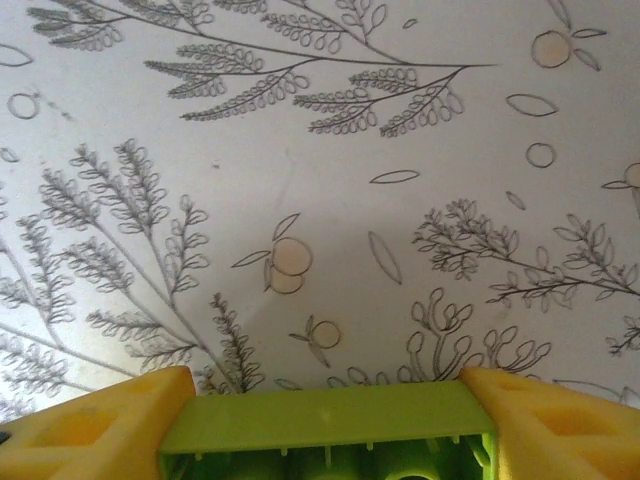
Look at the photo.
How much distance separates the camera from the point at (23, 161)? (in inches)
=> 3.5 in
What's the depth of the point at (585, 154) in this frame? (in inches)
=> 3.4 in
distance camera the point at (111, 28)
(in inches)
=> 3.3 in
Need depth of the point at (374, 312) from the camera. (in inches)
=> 3.6 in
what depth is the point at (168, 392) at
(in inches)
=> 3.2 in
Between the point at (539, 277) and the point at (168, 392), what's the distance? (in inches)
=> 3.4 in
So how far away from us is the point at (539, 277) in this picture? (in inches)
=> 3.6 in
